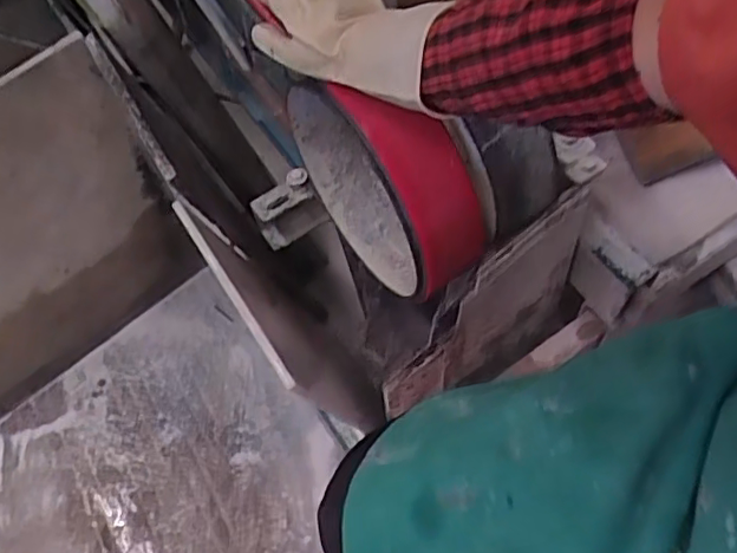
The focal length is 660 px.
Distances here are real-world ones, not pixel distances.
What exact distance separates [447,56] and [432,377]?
45.0 centimetres

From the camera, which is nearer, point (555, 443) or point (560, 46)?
point (560, 46)

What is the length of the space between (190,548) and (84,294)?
0.491m

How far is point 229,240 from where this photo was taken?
0.972m

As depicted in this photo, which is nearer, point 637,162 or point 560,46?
point 560,46

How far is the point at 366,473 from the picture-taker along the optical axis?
1.655 ft

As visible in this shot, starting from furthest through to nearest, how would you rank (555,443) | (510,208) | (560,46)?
(510,208) → (555,443) → (560,46)

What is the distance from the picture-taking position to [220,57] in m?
1.085

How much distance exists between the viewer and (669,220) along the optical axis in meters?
0.938

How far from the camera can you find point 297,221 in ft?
3.249

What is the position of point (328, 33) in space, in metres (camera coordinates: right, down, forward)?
(-0.036, -0.220, 0.602)

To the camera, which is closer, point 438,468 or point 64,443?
point 438,468

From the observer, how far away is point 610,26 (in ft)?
1.167

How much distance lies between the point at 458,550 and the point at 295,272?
812 millimetres

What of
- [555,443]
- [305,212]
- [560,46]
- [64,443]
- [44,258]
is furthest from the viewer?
[64,443]

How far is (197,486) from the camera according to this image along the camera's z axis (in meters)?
1.210

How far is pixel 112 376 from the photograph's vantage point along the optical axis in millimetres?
1332

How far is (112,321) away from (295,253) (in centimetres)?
42.5

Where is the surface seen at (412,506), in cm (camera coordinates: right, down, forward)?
(3.2, 16.4, 47.6)

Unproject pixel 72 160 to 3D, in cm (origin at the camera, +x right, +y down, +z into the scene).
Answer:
(-46.5, -18.3, 104.6)

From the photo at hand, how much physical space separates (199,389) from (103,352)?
21.8 cm

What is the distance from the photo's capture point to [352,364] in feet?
4.447

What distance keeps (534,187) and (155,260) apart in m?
0.819
